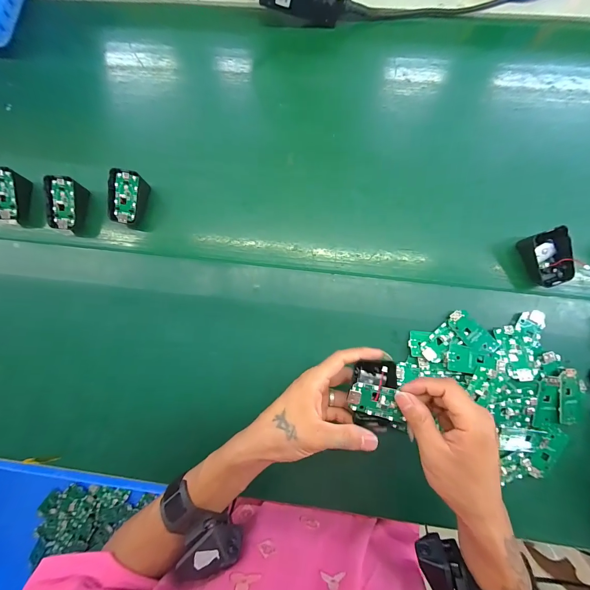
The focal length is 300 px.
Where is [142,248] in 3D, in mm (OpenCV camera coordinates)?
(-218, -66, 426)

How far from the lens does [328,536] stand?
324mm

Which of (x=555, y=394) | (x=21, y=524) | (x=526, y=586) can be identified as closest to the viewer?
(x=526, y=586)

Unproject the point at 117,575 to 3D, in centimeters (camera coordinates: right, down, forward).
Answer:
(-16.4, 25.9, 27.6)

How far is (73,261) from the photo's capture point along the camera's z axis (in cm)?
41.8

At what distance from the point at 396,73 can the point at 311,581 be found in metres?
0.63

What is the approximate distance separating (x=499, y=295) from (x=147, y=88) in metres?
0.58

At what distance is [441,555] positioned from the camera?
0.29 m

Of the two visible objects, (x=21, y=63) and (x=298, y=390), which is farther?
(x=21, y=63)

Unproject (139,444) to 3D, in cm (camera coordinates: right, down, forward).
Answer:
(-20.2, 19.4, 38.8)

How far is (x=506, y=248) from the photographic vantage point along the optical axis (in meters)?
0.39

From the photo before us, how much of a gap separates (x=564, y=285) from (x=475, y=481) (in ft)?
0.95

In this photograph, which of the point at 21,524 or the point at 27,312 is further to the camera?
the point at 21,524

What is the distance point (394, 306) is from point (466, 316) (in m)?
0.09

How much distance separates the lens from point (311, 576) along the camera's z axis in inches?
10.47

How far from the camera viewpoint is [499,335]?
36.5 cm

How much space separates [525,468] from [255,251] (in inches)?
16.70

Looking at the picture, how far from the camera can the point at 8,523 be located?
798 mm

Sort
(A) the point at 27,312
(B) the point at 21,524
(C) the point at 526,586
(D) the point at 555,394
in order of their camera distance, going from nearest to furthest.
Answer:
(C) the point at 526,586 < (D) the point at 555,394 < (A) the point at 27,312 < (B) the point at 21,524

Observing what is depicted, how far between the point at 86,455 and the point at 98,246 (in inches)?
10.97

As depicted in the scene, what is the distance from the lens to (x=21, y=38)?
0.49m

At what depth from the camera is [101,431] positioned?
390mm

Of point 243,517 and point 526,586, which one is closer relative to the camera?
point 526,586
